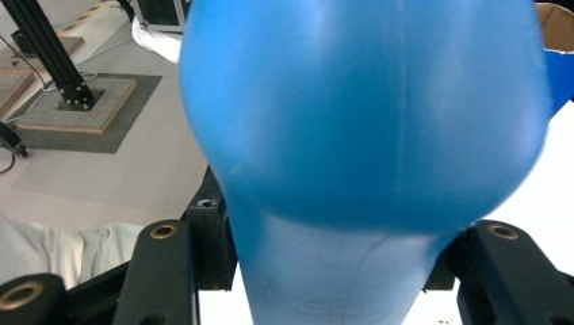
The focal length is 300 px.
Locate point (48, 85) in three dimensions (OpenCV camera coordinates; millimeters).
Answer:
(-1222, -390, 1496)

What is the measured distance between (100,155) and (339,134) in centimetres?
143.2

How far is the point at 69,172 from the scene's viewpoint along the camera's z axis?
46.12 inches

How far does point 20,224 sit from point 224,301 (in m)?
0.32

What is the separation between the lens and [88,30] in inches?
76.45

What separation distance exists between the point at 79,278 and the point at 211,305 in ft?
0.70

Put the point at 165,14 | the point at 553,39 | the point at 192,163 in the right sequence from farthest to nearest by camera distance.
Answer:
1. the point at 165,14
2. the point at 192,163
3. the point at 553,39

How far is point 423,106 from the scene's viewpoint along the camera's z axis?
41 mm

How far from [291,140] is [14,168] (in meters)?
1.58

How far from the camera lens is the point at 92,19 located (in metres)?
2.05

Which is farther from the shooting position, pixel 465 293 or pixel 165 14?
pixel 165 14

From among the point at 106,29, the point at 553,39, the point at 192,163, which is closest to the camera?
the point at 553,39

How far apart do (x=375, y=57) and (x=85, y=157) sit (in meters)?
1.46

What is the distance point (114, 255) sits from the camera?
15.79 inches

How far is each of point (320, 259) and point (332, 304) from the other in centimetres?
2.2

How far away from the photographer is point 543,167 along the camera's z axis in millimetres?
385

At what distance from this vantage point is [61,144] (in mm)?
1269

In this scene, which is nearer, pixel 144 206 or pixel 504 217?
pixel 504 217

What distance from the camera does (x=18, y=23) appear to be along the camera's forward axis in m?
1.07

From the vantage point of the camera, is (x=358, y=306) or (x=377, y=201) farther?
(x=358, y=306)

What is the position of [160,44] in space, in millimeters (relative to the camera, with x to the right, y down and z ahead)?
(-740, -693, 1718)

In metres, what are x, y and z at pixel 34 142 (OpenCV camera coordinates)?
(-1.097, -0.083, 1.271)

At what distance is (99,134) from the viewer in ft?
4.31

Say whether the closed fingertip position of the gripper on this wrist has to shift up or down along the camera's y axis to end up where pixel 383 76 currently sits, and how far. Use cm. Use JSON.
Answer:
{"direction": "up", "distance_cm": 1.8}

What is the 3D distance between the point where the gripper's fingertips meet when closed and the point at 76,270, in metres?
0.40

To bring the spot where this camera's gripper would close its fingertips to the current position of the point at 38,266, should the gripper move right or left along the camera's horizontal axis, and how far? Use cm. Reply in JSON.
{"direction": "left", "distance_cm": 30.3}

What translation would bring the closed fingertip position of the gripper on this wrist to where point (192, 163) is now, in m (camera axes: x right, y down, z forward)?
(-0.397, -0.002, 1.108)
